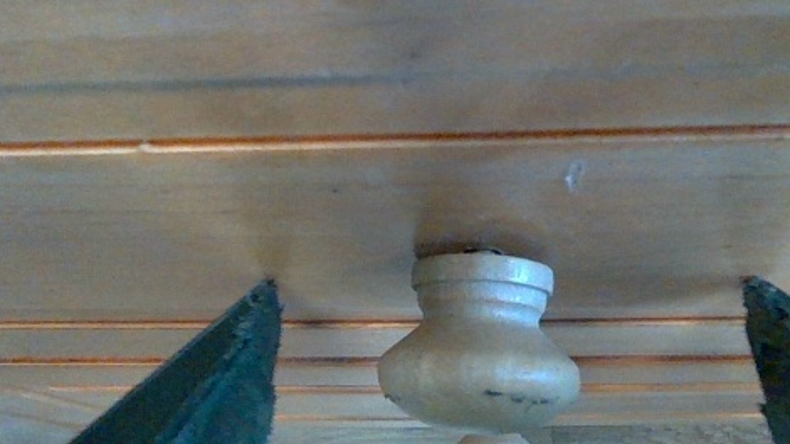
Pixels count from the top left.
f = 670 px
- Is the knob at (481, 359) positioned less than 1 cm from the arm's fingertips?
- No.
